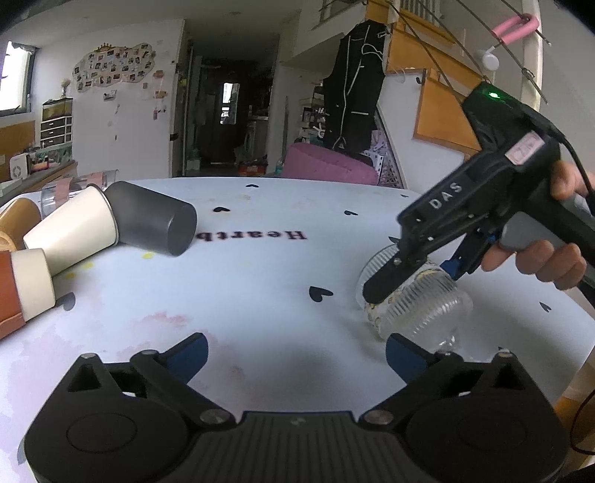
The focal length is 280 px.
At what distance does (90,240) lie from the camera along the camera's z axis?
9.35 inches

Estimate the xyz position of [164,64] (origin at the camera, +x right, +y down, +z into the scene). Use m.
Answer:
(-1.268, -1.977, 1.865)

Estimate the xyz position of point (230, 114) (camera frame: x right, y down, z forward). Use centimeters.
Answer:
(-105.4, -248.1, 379.8)

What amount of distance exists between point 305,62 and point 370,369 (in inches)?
98.75

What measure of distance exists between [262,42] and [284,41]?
31.33 inches

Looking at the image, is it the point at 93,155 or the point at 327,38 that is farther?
the point at 93,155

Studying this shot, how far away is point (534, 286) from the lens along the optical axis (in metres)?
0.359

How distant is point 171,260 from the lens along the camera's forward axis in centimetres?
28.0

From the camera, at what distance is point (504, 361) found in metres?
0.074

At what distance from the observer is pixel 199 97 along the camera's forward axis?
349.0cm

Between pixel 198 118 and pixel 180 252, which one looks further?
pixel 198 118

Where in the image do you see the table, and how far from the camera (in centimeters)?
(260,290), 25.9 centimeters

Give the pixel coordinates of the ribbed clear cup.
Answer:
(420, 305)

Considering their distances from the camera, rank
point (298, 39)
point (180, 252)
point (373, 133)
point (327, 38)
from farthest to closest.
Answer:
1. point (298, 39)
2. point (327, 38)
3. point (373, 133)
4. point (180, 252)

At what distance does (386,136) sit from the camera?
2.984 feet

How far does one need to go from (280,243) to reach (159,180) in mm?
398

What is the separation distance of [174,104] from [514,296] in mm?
2934

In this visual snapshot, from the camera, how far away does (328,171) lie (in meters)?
1.051

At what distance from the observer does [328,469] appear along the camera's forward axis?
0.140 feet
